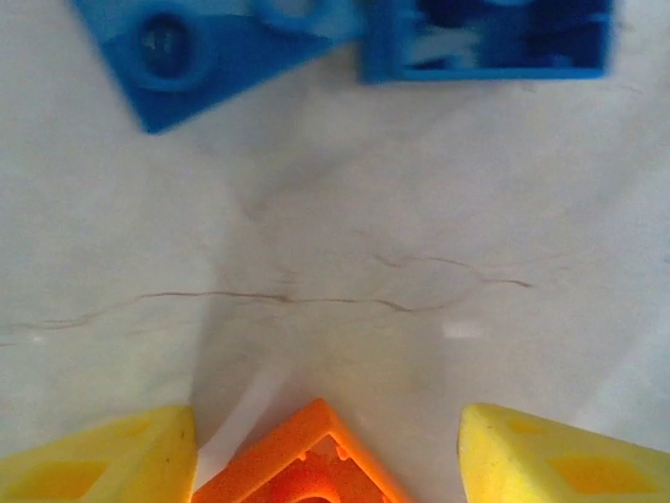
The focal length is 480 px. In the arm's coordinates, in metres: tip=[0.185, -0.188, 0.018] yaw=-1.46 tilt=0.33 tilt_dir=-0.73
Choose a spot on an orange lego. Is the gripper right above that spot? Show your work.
Orange lego: pixel (303, 501)
Spot straight below the gripper: (327, 429)
Offset right in the image ≈ -0.005 m
Offset up in the image ≈ -0.015 m
Image right, in the arm's axes = (cos(yaw), sin(yaw)) = (cos(-1.46), sin(-1.46)) = (0.111, -0.994)
Image up, in the arm's axes = (-sin(yaw), cos(yaw)) = (0.994, 0.111)
Move = offset right * image right + offset up * image up = -0.005 * (0.111, -0.994) + (-0.015) * (0.994, 0.111) = (-0.015, 0.003) m
Goal = tip + move = (0.185, -0.188) + (-0.015, 0.003) = (0.170, -0.185) m
Length of the move = sqrt((-0.015)^2 + 0.003^2) = 0.015 m
Lined up (within 0.02 m)? 0.015 < 0.02, so yes
